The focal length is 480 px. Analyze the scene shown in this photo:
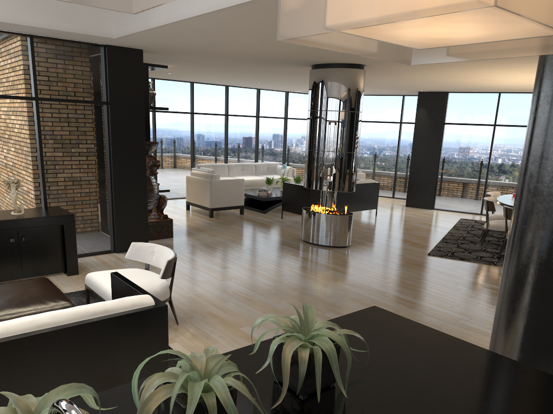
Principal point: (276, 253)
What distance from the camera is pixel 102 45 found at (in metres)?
6.03

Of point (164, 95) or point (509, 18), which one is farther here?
point (164, 95)

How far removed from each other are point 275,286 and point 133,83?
3.32 m

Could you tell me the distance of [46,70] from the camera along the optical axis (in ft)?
18.8

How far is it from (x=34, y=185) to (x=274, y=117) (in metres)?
8.10

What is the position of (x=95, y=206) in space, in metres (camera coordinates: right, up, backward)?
(-2.46, 0.63, -6.48)

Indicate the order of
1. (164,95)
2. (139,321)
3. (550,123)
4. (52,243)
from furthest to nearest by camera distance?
1. (164,95)
2. (52,243)
3. (139,321)
4. (550,123)

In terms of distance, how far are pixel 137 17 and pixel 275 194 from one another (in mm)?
5883

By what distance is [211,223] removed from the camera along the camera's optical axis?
893 centimetres

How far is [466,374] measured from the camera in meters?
1.59

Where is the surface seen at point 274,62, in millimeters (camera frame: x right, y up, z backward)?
(-28, 2829, -7094)

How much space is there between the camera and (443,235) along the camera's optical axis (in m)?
8.75

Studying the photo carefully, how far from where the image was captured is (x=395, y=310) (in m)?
5.04

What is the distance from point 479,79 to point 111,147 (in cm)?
615

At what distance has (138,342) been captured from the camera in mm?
2860

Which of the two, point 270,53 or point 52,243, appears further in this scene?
point 270,53

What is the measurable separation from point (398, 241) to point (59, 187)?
5332mm

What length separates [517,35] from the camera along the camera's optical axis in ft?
3.68

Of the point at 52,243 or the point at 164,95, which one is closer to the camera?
the point at 52,243

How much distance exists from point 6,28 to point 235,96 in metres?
7.31

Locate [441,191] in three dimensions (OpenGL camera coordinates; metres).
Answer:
(3.98, 1.47, -11.50)

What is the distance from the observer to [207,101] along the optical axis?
11.6 m

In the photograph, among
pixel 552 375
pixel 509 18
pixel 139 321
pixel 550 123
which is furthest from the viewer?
pixel 139 321
